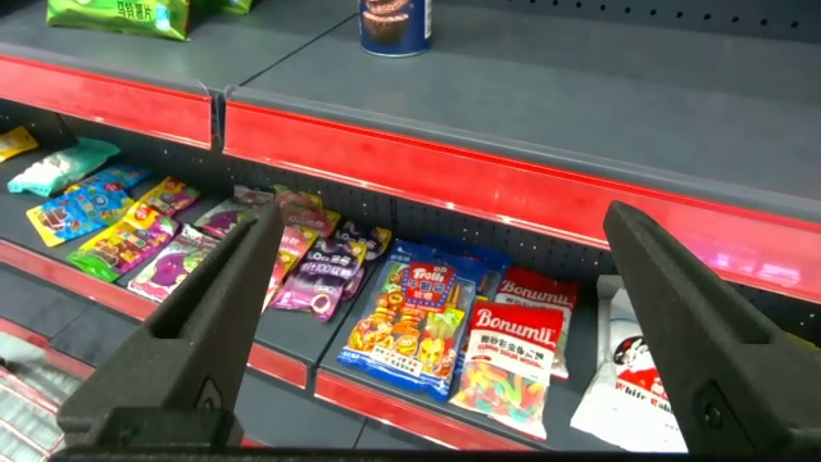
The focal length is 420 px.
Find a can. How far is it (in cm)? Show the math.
Pixel: (394, 19)
Edges: (361, 28), (430, 28)
Size in pixels = 430 − 361 = 69 px
Actual size ≈ 5.9 cm
Depth = focal length × actual size / size in pixels = 420 × 5.9 / 69 = 35.9 cm
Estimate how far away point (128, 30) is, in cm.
41.2
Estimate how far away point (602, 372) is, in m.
0.566
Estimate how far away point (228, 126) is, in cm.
30.6
